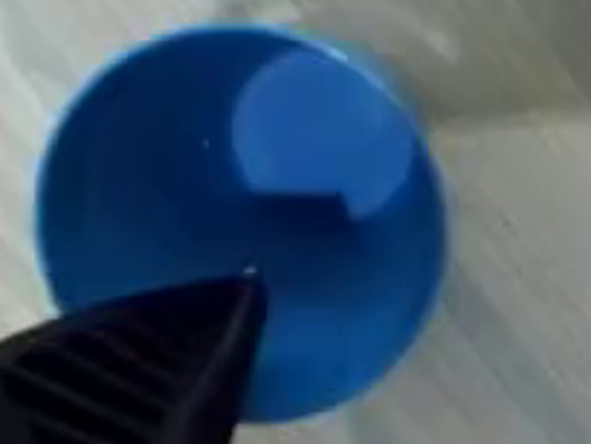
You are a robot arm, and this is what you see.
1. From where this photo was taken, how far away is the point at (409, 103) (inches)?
11.3
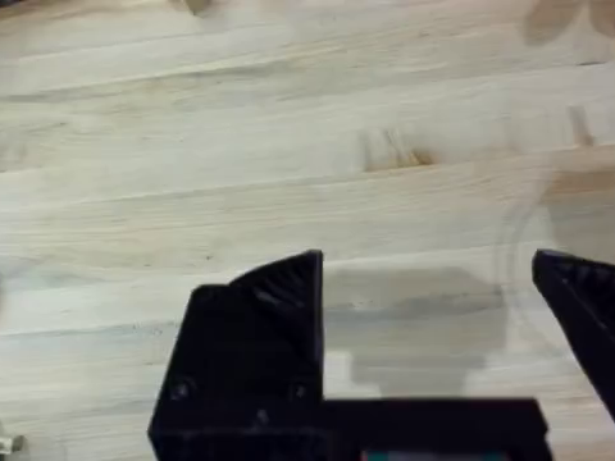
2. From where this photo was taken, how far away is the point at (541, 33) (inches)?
20.1
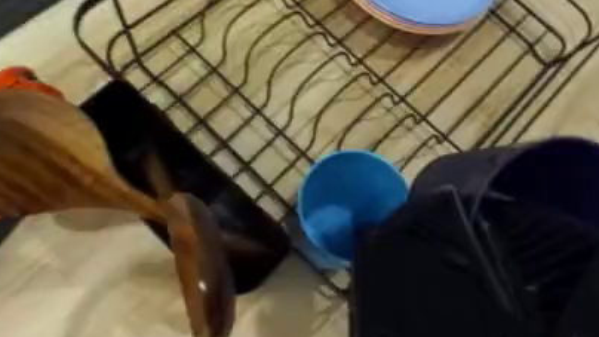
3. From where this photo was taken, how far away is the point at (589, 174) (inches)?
7.5
